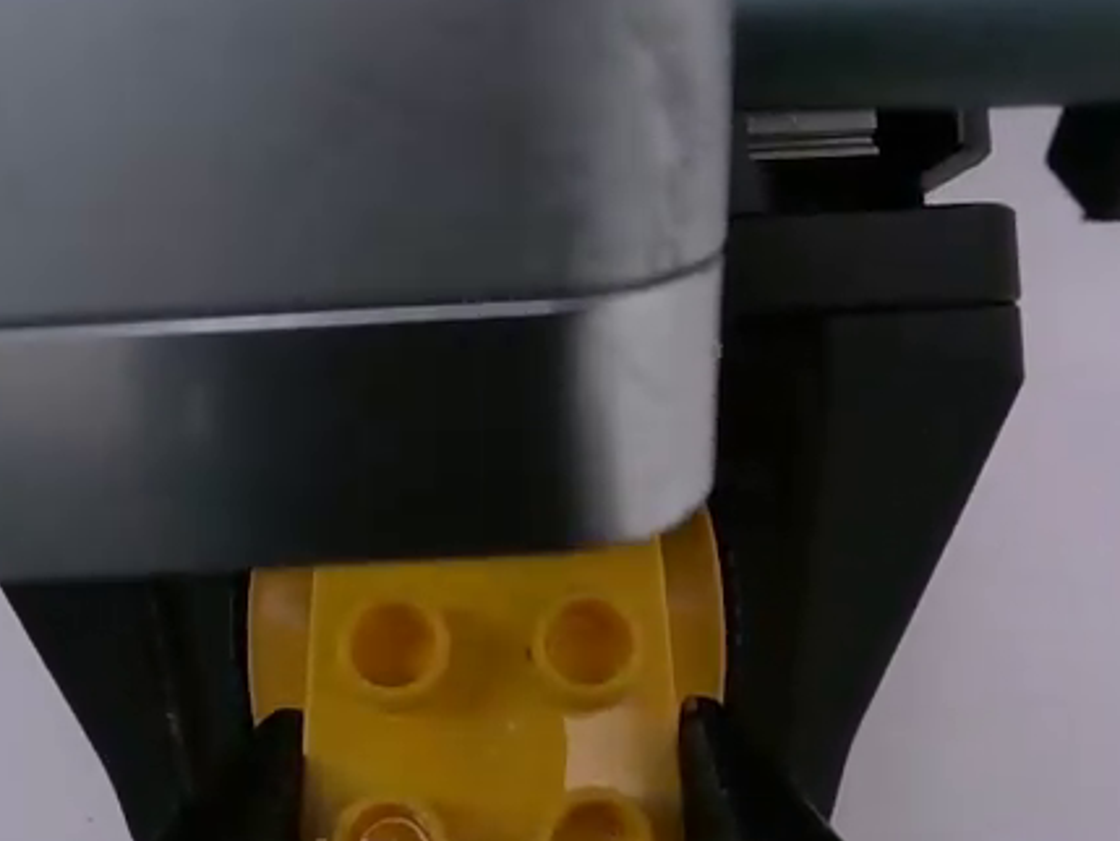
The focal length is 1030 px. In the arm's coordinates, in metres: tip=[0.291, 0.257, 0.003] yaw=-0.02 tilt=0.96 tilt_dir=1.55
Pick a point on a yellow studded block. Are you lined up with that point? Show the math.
Yellow studded block: pixel (499, 769)
Going straight down, the gripper lands at: (493, 766)
Gap right in the image: about 0.001 m
Gap up in the image: about -0.002 m
Image right, in the arm's axes = (cos(yaw), sin(yaw)) = (cos(-0.02), sin(-0.02)) = (1.000, -0.020)
Image up, in the arm's axes = (-sin(yaw), cos(yaw)) = (0.020, 1.000)
Move = gap right * image right + gap up * image up = 0.001 * (1.000, -0.020) + (-0.002) * (0.020, 1.000) = (0.001, -0.002) m
Target = tip + move = (0.291, 0.257) + (0.001, -0.002) = (0.292, 0.255) m
Length of the move = sqrt(0.001^2 + (-0.002)^2) = 0.002 m
Lined up (within 0.02 m)? 0.002 < 0.02, so yes
